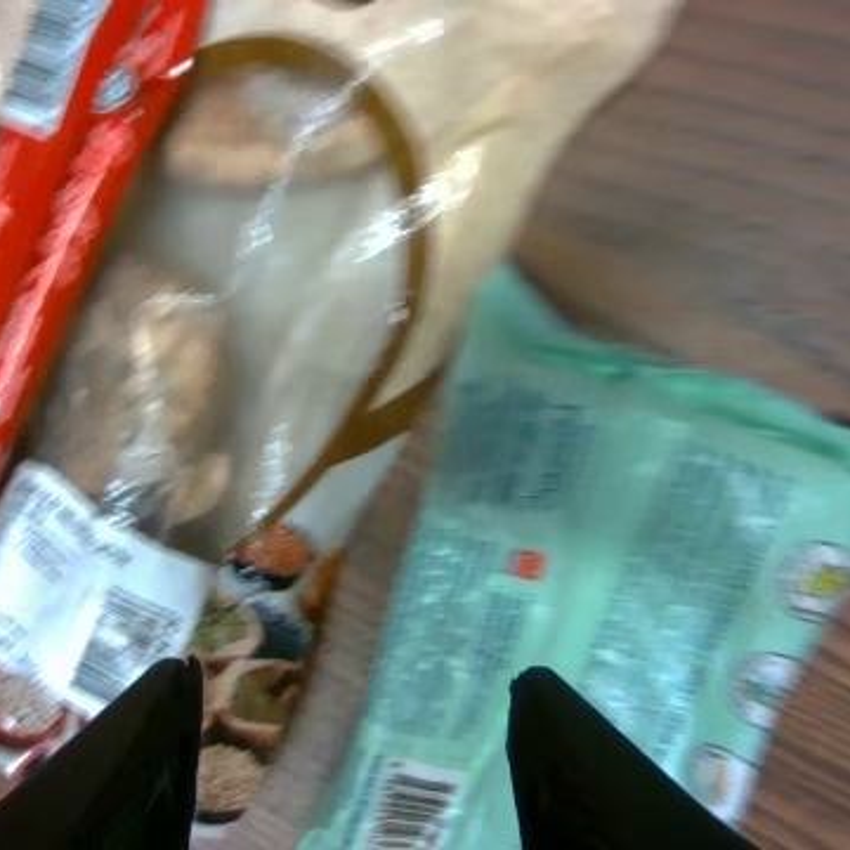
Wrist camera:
Shifting the green packet at pixel (x=659, y=511) which way, left or right in the camera view, would widen the horizontal gap between it and the barcode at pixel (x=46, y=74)?
=> right
Which would a vertical shutter slit moving right-to-left across the frame expose first, the green packet at pixel (x=659, y=511) or the barcode?
=> the green packet
If objects in the photo were listed from top to bottom, which of the green packet at pixel (x=659, y=511) or the barcode would come later?
=> the green packet
